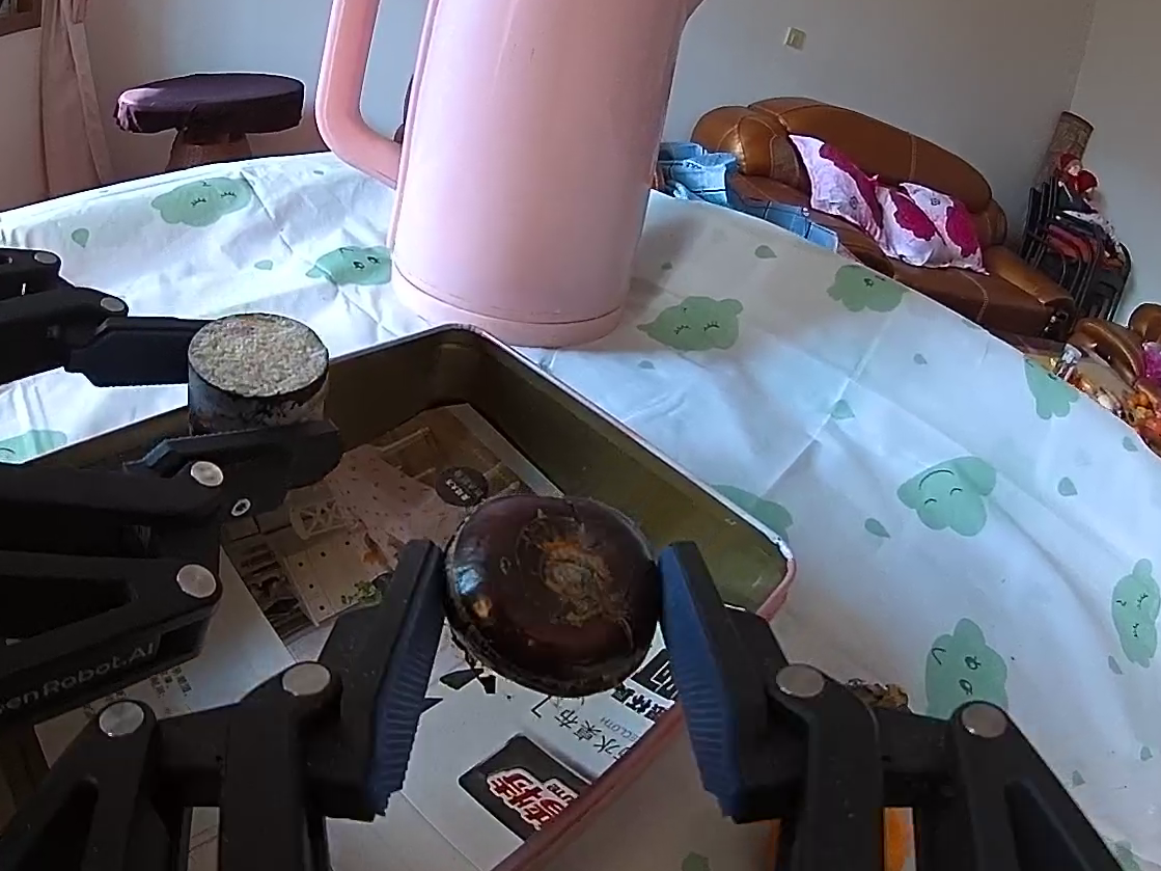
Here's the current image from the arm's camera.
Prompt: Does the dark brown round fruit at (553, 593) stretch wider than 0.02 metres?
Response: Yes.

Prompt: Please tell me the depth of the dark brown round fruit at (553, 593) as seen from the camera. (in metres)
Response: 0.11

